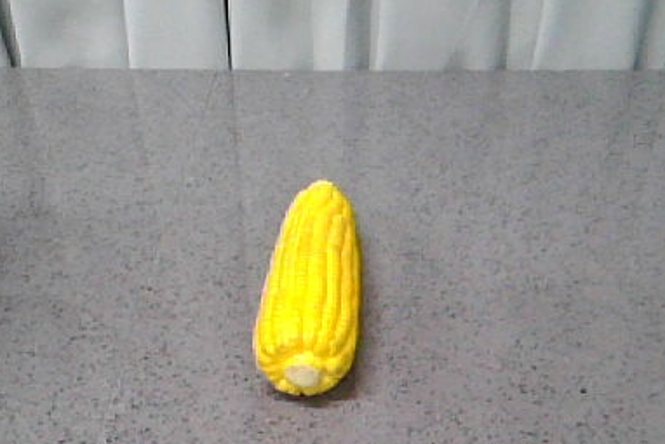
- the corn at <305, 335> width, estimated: 0.05 m
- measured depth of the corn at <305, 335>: 0.41 m
